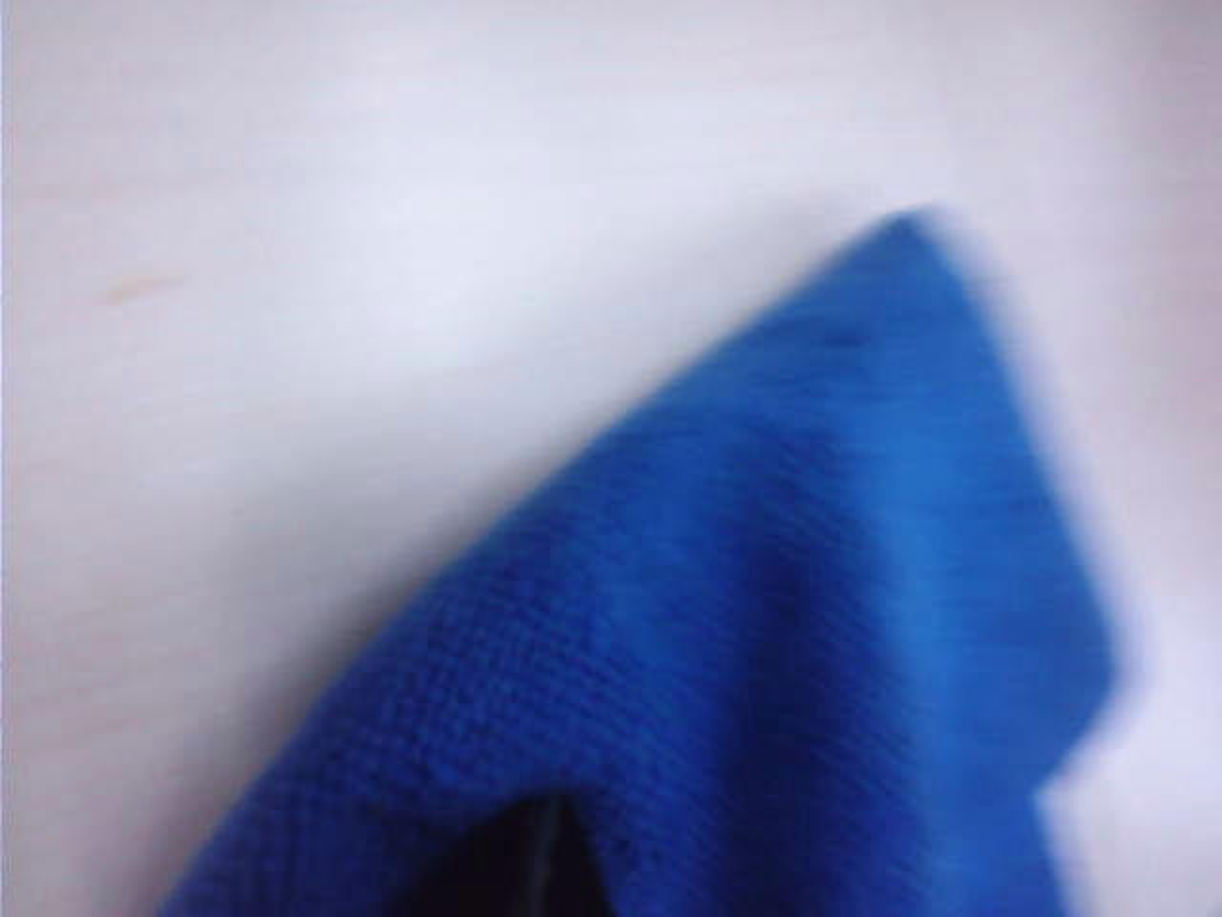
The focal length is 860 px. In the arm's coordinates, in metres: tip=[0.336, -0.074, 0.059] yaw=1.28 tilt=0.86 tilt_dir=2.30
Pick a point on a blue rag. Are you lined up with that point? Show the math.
Blue rag: pixel (787, 631)
Where the gripper would land, going straight down: (467, 777)
Gap right in the image ≈ 0.054 m
Gap up in the image ≈ 0.020 m
Image right, in the arm's axes = (cos(yaw), sin(yaw)) = (cos(1.28), sin(1.28)) = (0.287, 0.958)
Image up, in the arm's axes = (-sin(yaw), cos(yaw)) = (-0.958, 0.287)
Move = gap right × image right + gap up × image up = 0.054 × (0.287, 0.958) + 0.020 × (-0.958, 0.287) = (-0.004, 0.057) m
New position = tip + move = (0.336, -0.074) + (-0.004, 0.057) = (0.332, -0.017) m
Distance to move = √((-0.004)² + 0.057²) = 0.057 m
Lined up (within 0.02 m)? 0.057 ≥ 0.02, so no
